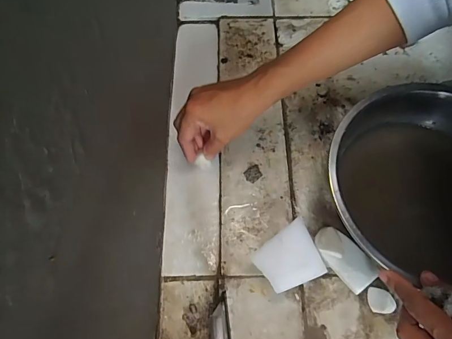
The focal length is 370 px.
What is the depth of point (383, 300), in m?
0.387
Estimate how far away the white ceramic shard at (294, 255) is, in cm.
40.8
